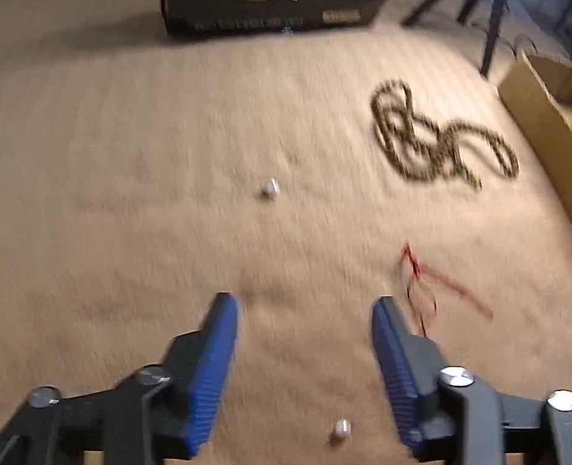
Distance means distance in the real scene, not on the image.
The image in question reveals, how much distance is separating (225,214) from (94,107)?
14.4 cm

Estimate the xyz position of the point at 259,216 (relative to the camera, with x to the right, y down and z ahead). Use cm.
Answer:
(-1.7, -1.1, 24.1)

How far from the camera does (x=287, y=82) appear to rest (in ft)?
1.008

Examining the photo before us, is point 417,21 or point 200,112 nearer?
point 200,112

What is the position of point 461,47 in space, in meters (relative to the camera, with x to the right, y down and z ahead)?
(0.229, -0.240, 0.411)

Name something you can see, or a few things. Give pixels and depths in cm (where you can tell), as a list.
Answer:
- tan blanket (86, 190): 22.6 cm
- long brown bead necklace (439, 142)
- red string necklace (411, 259)
- open cardboard box (561, 142): 28.1 cm

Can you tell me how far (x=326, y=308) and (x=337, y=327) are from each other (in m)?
0.013

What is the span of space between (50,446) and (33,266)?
7.08 inches

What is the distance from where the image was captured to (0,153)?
22.3cm

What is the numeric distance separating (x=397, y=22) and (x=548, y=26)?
1887mm

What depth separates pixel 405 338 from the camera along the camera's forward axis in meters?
0.088

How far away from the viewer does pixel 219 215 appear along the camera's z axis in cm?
23.6

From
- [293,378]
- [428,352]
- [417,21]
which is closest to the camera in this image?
[428,352]

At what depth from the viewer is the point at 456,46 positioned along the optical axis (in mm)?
408

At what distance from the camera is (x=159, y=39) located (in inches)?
12.16

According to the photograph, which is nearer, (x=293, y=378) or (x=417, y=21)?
(x=293, y=378)

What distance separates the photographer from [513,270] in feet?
0.832

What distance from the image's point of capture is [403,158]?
28.6 centimetres
